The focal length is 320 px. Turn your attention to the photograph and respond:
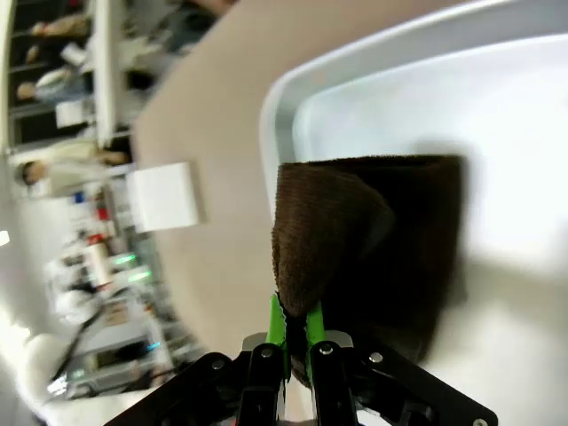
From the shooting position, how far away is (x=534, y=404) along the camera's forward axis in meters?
0.136

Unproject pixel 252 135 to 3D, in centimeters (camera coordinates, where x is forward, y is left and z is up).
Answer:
(34.2, 3.4, 9.0)

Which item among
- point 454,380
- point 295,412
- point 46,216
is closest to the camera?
point 454,380

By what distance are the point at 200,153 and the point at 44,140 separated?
17.357 feet

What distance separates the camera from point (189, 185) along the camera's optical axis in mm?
525

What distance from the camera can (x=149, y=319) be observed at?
218.5cm

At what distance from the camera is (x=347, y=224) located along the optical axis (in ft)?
0.418

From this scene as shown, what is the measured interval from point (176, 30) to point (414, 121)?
1.904 meters

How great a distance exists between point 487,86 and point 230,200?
33.9 centimetres

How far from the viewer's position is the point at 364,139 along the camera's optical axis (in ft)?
0.717

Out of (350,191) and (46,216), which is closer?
(350,191)

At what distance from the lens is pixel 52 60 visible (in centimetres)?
275.9

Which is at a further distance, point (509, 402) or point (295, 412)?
point (295, 412)

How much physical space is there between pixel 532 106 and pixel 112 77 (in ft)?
6.275

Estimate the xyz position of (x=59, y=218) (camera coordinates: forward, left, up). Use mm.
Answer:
(4224, 3504, 3)

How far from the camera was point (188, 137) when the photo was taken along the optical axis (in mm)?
503

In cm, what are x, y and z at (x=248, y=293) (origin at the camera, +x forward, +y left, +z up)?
(44.3, 4.9, -10.4)

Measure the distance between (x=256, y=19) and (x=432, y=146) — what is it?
0.232 m

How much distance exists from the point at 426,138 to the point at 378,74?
0.179ft

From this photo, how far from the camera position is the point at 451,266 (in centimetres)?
18.1

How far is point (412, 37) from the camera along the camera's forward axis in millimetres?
148

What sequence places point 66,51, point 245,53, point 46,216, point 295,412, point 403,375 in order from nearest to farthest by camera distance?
point 403,375 → point 245,53 → point 295,412 → point 66,51 → point 46,216

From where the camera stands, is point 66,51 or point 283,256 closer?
point 283,256
